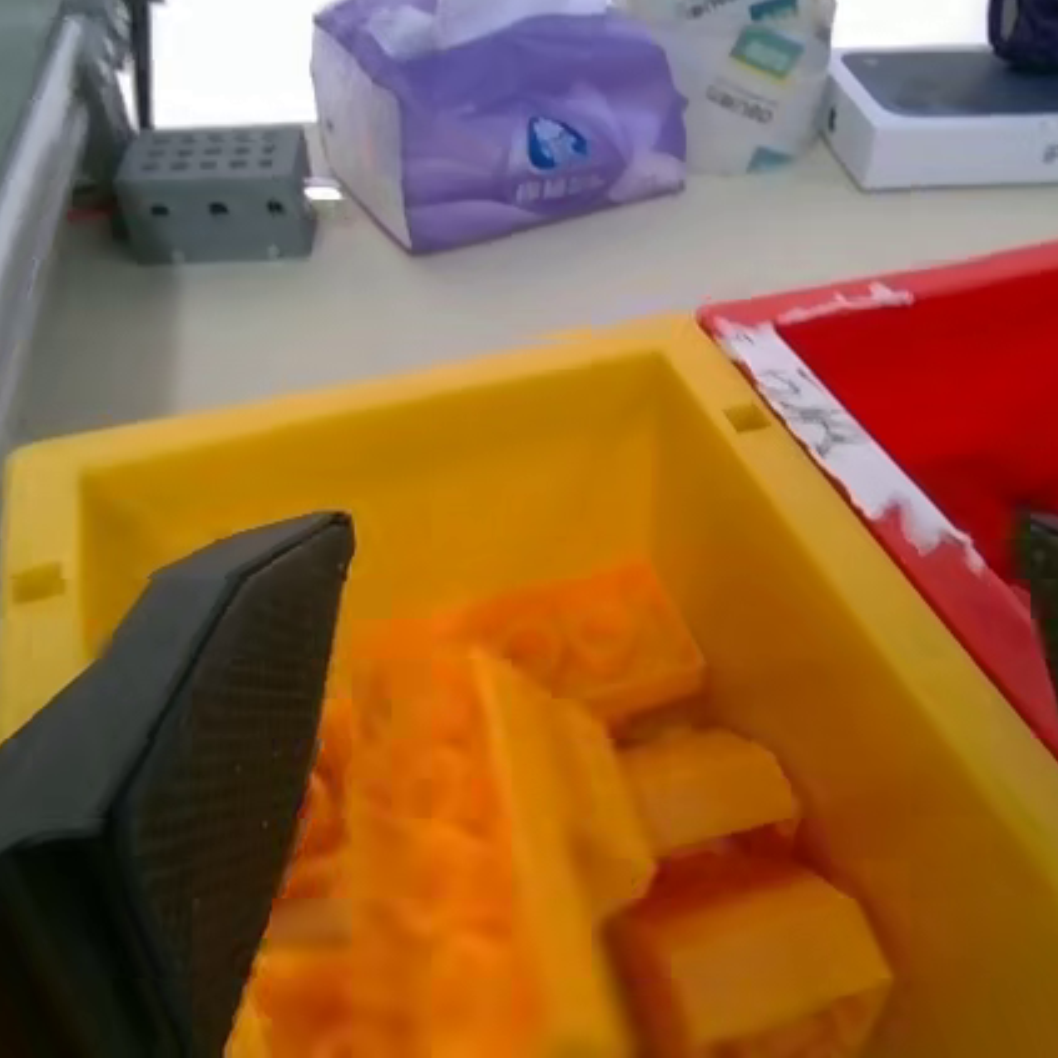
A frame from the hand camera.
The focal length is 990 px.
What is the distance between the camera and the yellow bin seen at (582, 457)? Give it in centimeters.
19.2 centimeters

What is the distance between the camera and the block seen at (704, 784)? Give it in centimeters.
16.8 centimeters

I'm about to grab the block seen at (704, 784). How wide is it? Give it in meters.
0.026 meters

